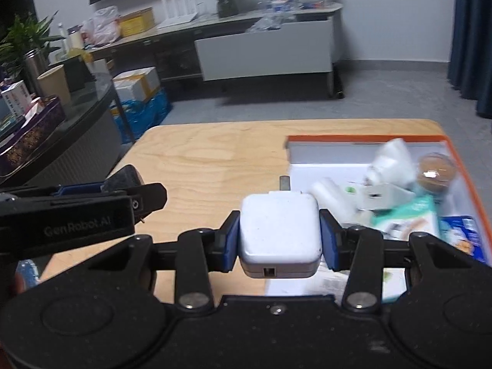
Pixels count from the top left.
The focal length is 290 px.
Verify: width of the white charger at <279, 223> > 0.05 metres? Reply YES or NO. NO.
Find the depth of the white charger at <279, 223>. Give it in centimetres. ~11.7 centimetres.
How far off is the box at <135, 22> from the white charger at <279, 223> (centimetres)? ~172.5 centimetres.
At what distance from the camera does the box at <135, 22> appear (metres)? ~1.422 metres.
